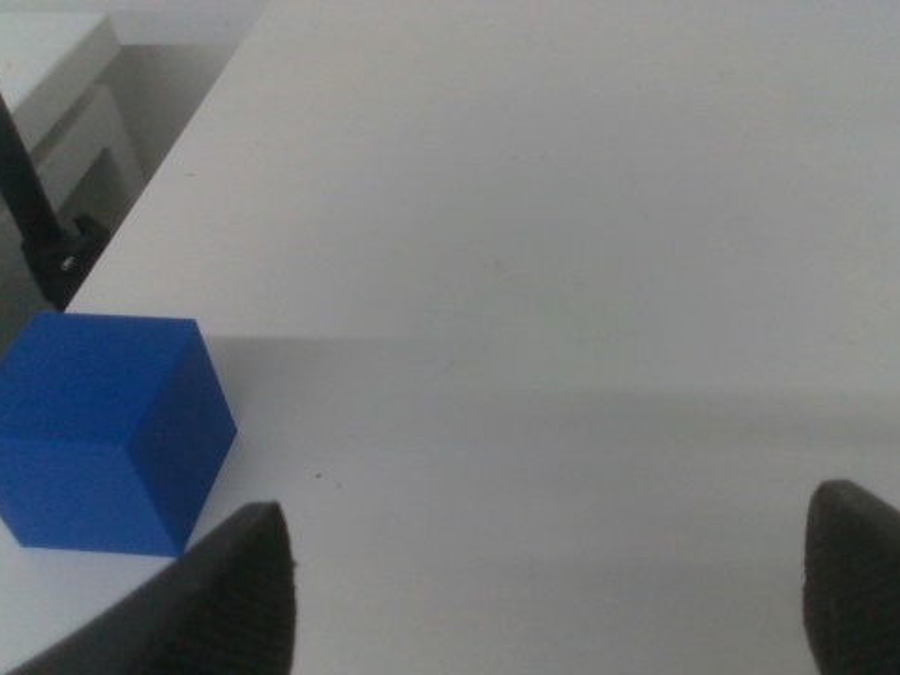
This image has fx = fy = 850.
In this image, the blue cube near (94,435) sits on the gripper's left.
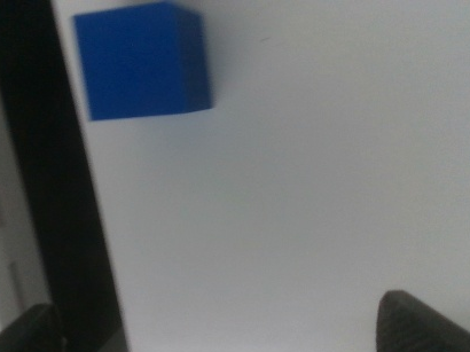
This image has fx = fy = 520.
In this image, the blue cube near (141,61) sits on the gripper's left.
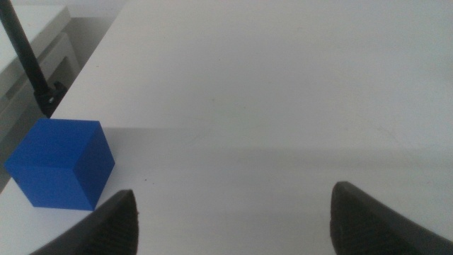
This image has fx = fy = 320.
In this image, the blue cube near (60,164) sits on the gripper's left.
